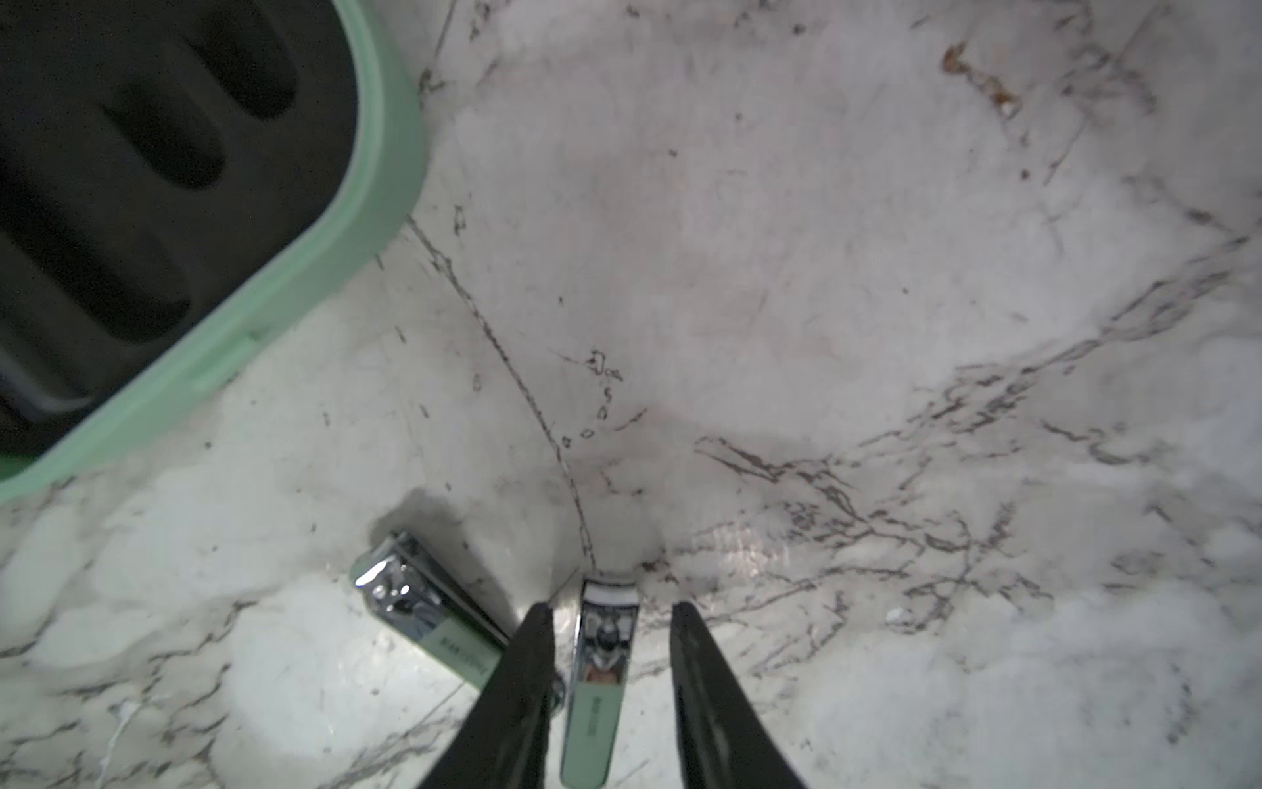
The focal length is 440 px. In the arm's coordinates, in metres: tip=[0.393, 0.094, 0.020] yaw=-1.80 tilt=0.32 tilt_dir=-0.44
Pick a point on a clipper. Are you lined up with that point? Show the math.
Clipper: pixel (599, 682)
Where the gripper would land: (619, 636)
Error right in the image ≈ -0.005 m
Error up in the image ≈ -0.009 m
Image right, in the arm's axes = (cos(yaw), sin(yaw)) = (cos(-1.80), sin(-1.80)) = (-0.227, -0.974)
Image up, in the arm's axes = (-sin(yaw), cos(yaw)) = (0.974, -0.227)
Move = error right × image right + error up × image up = -0.005 × (-0.227, -0.974) + (-0.009) × (0.974, -0.227) = (-0.008, 0.007) m
Target = tip + move = (0.393, 0.094) + (-0.008, 0.007) = (0.385, 0.101) m
Distance to move = √((-0.008)² + 0.007²) = 0.011 m
Lined up (within 0.02 m)? 0.011 < 0.02, so yes
